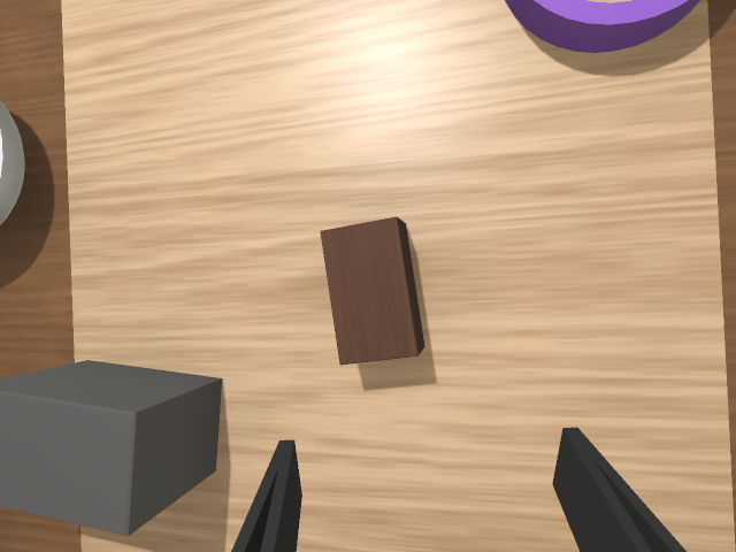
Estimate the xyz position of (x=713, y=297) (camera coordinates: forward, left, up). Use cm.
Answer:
(19.8, -14.5, -0.9)

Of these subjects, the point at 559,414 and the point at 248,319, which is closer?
the point at 559,414

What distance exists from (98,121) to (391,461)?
0.24 m

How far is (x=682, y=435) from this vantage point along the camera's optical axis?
20.1cm

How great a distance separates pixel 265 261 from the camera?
0.801 feet

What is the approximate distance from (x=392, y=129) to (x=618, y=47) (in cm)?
10.3

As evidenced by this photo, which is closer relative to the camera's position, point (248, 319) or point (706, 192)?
point (706, 192)

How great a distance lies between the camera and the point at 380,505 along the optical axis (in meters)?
0.23

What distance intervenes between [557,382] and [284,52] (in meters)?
0.21

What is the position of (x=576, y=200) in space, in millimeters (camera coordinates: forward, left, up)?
(210, -93, 33)

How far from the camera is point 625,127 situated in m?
0.21

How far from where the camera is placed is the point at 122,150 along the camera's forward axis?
0.866 feet

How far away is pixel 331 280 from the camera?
208 mm

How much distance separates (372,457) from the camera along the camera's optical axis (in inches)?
9.11

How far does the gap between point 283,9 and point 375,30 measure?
0.05 meters

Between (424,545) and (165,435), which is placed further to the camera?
(424,545)

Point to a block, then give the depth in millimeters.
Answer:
(373, 291), 204 millimeters

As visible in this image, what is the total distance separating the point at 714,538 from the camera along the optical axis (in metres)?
0.20
